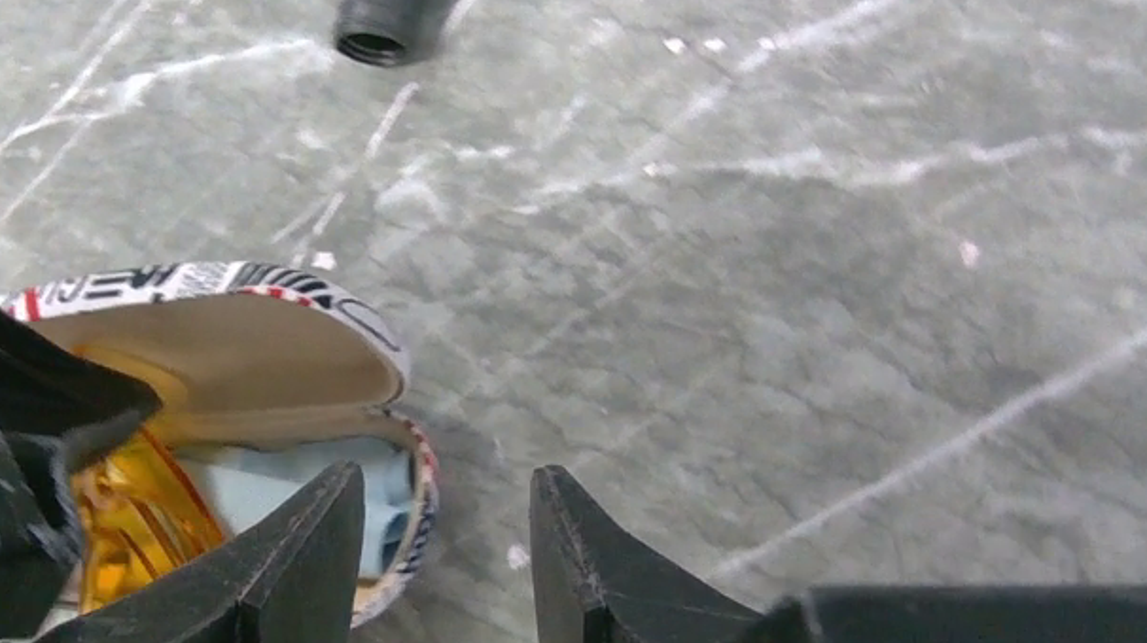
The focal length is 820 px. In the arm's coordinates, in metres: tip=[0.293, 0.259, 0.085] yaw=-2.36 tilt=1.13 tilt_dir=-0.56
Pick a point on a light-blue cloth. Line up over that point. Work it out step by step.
Light-blue cloth: at (248, 477)
Where the gripper would land: (582, 502)
Gap right in the image: about -0.106 m
Gap up in the image: about 0.009 m
Image right, in the arm's axes = (cos(yaw), sin(yaw)) = (cos(-2.36), sin(-2.36)) = (-0.710, -0.704)
Image up, in the arm's axes = (-sin(yaw), cos(yaw)) = (0.704, -0.710)
Move = gap right * image right + gap up * image up = -0.106 * (-0.710, -0.704) + 0.009 * (0.704, -0.710) = (0.082, 0.068) m
Goal = tip + move = (0.293, 0.259) + (0.082, 0.068) = (0.375, 0.327) m
Length of the move = sqrt(0.082^2 + 0.068^2) = 0.107 m
Lined up to begin with (within 0.02 m)? 0.107 >= 0.02, so no
